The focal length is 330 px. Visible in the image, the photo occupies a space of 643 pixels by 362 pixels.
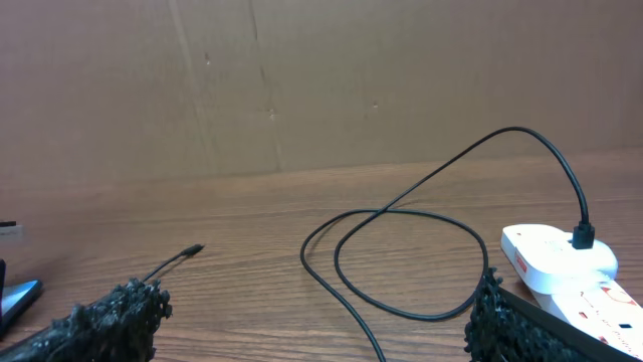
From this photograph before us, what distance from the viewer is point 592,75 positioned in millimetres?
527

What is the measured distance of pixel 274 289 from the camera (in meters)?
0.362

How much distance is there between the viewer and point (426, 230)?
42.3cm

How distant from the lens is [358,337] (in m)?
0.293

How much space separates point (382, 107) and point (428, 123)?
0.089 meters

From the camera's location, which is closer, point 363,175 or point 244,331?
point 244,331

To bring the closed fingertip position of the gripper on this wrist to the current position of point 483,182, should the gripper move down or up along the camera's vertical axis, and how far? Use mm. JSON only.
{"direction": "up", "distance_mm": 30}

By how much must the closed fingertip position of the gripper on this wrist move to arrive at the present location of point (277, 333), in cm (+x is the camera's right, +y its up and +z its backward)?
(-3.9, -11.2, -21.4)

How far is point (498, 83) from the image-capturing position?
1.800 feet

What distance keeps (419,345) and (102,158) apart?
71.8 centimetres

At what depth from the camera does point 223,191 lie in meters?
0.611

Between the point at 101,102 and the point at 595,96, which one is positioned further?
the point at 101,102

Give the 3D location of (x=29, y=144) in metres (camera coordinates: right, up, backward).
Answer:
(-0.632, 0.076, -0.705)

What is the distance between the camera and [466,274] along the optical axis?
34.7 cm

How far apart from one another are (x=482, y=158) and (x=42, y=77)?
86.5 centimetres

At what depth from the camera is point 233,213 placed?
529 mm

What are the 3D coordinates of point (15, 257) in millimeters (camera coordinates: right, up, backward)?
(-459, -119, -490)

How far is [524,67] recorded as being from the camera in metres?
0.534

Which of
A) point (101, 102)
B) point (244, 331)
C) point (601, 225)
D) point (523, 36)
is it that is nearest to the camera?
point (244, 331)

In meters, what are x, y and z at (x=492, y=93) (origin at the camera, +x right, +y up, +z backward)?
(0.299, 0.148, -0.556)

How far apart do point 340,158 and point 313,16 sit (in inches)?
10.01

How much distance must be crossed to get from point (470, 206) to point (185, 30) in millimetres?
553

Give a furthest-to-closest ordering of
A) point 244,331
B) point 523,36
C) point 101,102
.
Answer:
point 101,102
point 523,36
point 244,331

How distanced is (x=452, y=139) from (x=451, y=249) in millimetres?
278

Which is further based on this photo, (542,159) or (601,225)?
(542,159)

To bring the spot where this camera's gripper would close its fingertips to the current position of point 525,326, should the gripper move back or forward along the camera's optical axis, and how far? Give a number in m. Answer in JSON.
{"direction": "back", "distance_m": 0.023}

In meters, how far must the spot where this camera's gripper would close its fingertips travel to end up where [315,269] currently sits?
0.297
